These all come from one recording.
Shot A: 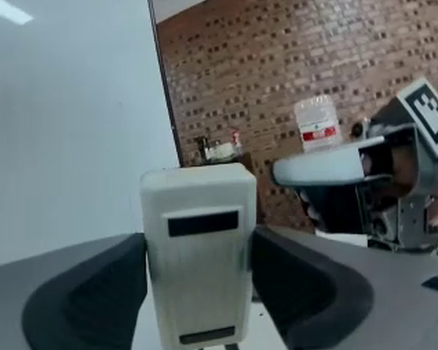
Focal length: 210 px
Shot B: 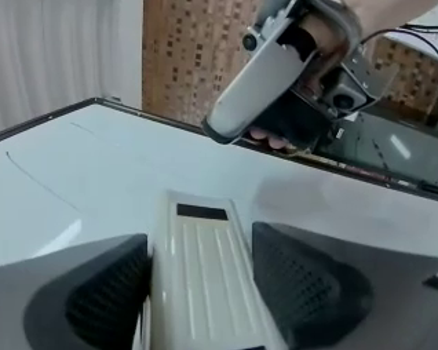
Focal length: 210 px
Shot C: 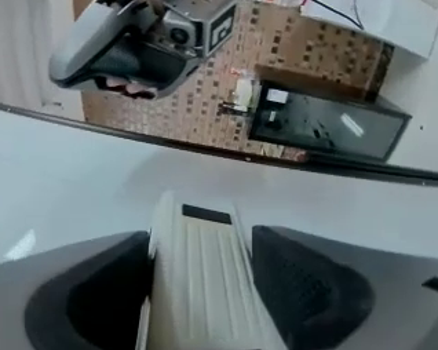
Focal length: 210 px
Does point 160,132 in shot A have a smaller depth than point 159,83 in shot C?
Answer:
no
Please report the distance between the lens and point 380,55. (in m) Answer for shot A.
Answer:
1.3 metres
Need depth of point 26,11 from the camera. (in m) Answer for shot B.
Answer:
0.8 metres
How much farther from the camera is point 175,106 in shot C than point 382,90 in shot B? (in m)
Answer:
1.6 metres
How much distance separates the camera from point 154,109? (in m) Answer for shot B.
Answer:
2.0 metres
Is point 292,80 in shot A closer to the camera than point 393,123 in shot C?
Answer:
no
